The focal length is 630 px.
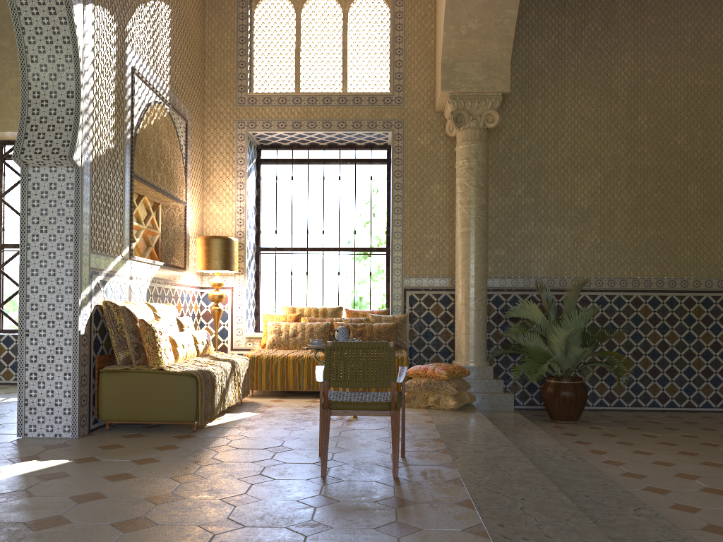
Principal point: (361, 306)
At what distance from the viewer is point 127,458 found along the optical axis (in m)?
6.19

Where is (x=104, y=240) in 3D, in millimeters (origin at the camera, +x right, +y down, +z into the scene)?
(-3224, -822, 7831)

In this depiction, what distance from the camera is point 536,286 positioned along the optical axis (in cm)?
1094

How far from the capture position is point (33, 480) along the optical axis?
535 cm

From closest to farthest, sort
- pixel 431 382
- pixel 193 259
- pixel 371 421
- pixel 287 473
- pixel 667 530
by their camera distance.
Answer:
pixel 667 530, pixel 287 473, pixel 371 421, pixel 431 382, pixel 193 259

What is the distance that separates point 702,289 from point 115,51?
10.8 meters

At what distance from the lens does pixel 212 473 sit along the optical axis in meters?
5.63

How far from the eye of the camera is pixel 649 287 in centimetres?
1188

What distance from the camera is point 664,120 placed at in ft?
39.1

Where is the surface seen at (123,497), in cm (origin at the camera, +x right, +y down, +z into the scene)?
(-187, 150, 491)

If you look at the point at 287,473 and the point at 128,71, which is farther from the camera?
the point at 128,71

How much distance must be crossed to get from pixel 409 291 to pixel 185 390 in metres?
5.62

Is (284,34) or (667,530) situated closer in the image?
(667,530)

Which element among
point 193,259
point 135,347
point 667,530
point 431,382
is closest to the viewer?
point 667,530

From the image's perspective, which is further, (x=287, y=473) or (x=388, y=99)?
(x=388, y=99)

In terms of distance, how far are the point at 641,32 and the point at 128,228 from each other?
10087 mm

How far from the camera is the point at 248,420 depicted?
840 centimetres

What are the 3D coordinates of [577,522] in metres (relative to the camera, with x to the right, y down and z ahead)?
(1.52, 1.53, 4.41)

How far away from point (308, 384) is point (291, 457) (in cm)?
444

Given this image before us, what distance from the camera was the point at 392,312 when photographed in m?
12.0

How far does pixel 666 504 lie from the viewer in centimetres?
606

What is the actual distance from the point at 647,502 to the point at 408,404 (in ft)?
13.7

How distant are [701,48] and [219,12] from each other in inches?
365
